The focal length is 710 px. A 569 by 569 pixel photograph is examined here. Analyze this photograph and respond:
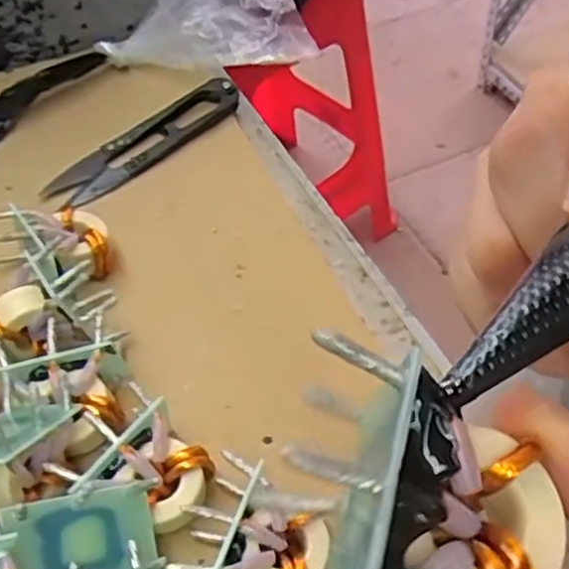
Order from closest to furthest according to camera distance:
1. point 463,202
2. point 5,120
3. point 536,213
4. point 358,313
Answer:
point 536,213
point 358,313
point 5,120
point 463,202

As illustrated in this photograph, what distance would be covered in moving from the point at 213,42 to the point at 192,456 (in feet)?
0.725

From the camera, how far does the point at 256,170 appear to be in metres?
0.336

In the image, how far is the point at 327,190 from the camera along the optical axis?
3.628 ft

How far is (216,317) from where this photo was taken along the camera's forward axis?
0.283 m

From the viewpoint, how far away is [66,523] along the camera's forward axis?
200 mm

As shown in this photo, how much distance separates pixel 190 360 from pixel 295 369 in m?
0.040

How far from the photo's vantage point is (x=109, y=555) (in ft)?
0.660

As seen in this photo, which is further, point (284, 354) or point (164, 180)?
point (164, 180)

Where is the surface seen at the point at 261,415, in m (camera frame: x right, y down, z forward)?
(-0.008, 0.047, 0.251)

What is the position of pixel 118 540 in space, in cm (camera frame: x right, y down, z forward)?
(-4.7, 7.3, 20.3)

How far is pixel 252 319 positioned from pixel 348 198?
0.893 metres

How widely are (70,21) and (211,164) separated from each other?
0.121 meters

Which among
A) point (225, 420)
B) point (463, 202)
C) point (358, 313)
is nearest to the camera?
point (225, 420)

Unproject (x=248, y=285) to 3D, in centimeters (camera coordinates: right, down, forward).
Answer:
(-1.4, 0.1, 29.2)

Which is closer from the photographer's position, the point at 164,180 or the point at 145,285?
the point at 145,285

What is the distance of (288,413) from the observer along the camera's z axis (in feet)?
0.822

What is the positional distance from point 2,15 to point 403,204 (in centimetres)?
100.0

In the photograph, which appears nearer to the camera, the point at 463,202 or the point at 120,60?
the point at 120,60

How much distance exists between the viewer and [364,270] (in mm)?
296

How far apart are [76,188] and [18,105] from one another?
61 millimetres

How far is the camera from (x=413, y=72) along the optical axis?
1.528 m

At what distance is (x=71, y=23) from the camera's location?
392mm
